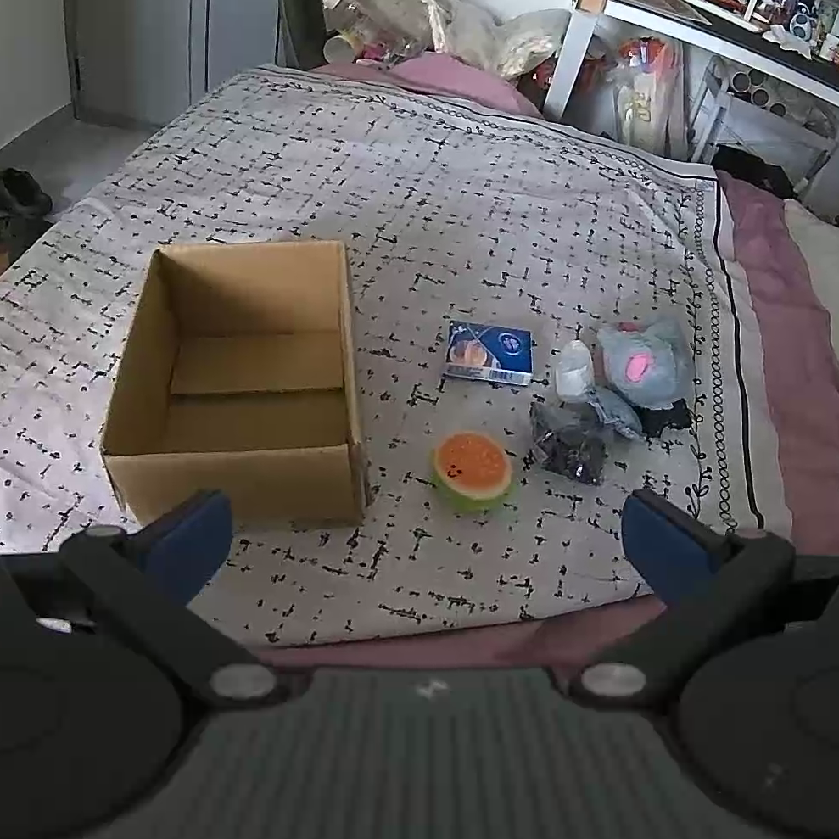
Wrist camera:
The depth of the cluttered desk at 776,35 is 85.2 cm.
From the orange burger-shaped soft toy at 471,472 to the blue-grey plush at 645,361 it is 16.3 cm.
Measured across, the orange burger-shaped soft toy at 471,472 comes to 4.9 cm.
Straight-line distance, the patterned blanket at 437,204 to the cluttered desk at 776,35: 70.0 cm.
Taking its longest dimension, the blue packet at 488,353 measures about 7.0 cm.
